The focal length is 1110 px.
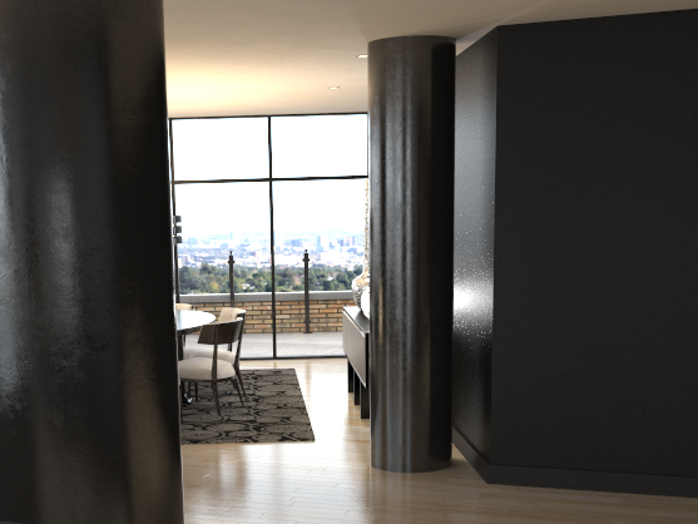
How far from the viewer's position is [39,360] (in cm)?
350

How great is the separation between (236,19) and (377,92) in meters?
1.29

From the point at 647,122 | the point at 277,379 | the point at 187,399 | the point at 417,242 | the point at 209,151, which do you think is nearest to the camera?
the point at 647,122

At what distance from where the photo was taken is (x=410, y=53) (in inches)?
279

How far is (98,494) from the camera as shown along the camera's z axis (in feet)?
11.8

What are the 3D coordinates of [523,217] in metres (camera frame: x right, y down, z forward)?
(1.03, -0.25, 6.80)

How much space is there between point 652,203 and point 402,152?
1.53 m

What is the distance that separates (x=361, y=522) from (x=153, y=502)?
252cm

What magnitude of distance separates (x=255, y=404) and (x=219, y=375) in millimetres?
601

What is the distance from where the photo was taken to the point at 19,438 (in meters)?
3.50

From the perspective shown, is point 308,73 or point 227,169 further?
point 227,169

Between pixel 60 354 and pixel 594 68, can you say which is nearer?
pixel 60 354

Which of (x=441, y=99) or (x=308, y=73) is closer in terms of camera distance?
(x=441, y=99)

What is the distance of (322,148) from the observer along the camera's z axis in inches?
502

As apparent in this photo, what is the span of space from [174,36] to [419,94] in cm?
153

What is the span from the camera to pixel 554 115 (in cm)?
672

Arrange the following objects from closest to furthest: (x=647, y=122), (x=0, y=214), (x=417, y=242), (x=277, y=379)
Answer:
(x=0, y=214), (x=647, y=122), (x=417, y=242), (x=277, y=379)

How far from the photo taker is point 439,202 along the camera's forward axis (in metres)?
7.19

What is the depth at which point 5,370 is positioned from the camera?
348 cm

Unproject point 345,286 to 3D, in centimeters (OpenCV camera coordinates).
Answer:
(-5, 28, 1283)

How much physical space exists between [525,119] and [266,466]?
9.11 ft

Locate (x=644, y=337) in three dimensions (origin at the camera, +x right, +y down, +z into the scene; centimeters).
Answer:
(172, 45, 662)

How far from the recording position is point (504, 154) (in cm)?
682
